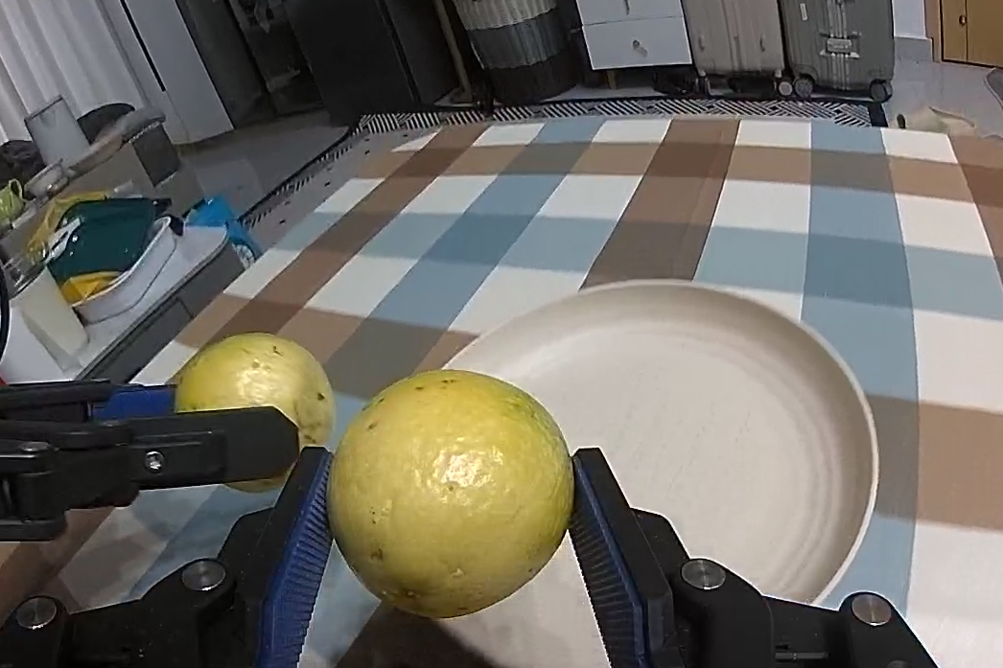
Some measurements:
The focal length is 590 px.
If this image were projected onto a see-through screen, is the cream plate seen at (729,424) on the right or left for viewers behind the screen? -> Left
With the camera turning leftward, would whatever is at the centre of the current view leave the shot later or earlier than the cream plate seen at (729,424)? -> Later
